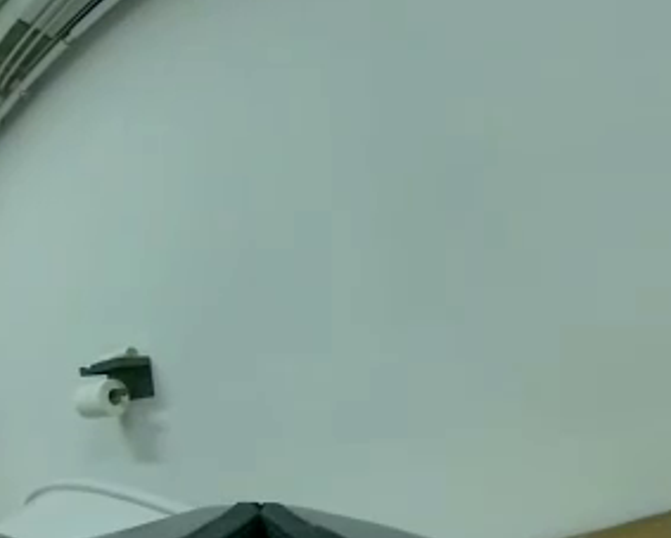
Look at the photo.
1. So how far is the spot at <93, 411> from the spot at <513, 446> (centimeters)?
I'd say 83.8 centimeters.
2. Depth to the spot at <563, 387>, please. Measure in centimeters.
Somewhere near 51.1 centimeters.
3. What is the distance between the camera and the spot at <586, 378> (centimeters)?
Roughly 50.3 centimeters from the viewpoint.
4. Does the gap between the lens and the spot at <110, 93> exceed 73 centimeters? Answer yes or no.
yes
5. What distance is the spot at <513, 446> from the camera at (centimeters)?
Close to 51.0 centimeters.
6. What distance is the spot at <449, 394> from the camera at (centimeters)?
About 55.7 centimeters.
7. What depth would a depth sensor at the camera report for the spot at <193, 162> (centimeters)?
It's 82.2 centimeters away.
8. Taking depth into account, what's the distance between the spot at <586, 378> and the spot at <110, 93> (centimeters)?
Just about 145.4 centimeters.
